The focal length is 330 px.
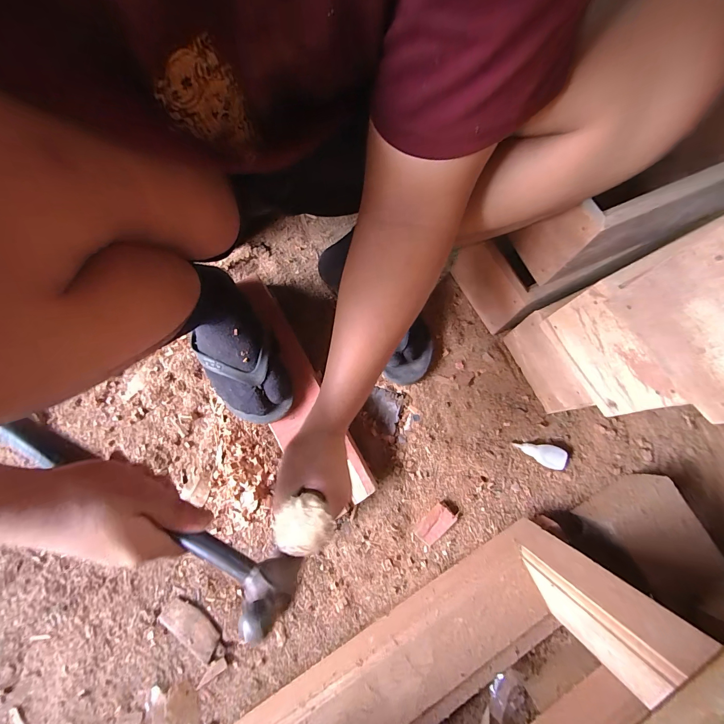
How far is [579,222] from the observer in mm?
379

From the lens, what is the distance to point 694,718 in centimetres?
18.9

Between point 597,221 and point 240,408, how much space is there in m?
0.508

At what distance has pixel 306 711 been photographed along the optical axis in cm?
38.2

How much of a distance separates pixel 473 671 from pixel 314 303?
0.579 m

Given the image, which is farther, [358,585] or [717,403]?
[358,585]

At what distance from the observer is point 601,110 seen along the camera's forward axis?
23.3 cm

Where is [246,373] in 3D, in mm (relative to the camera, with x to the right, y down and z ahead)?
(-167, 17, 477)

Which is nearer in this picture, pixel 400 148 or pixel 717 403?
pixel 400 148

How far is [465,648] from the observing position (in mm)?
407

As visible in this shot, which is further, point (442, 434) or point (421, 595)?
point (442, 434)

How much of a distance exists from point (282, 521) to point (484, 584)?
12.03 inches

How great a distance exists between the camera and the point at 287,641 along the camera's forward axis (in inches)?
18.04

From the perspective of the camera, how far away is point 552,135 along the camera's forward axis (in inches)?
10.17

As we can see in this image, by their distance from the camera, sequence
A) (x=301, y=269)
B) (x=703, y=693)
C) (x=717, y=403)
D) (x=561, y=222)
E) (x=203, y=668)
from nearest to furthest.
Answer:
(x=703, y=693)
(x=717, y=403)
(x=561, y=222)
(x=203, y=668)
(x=301, y=269)

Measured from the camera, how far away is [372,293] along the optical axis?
303 mm

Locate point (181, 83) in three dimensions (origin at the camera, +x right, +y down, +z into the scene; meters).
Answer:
(-0.103, -0.159, 0.189)

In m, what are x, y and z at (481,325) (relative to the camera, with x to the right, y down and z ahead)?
(0.215, -0.066, 0.593)

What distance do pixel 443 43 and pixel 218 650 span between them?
2.162 ft

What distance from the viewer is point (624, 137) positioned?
24.3 cm

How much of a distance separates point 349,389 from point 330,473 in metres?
0.085

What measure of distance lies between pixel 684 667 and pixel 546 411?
33.8 centimetres

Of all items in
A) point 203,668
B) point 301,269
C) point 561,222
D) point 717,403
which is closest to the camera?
point 717,403
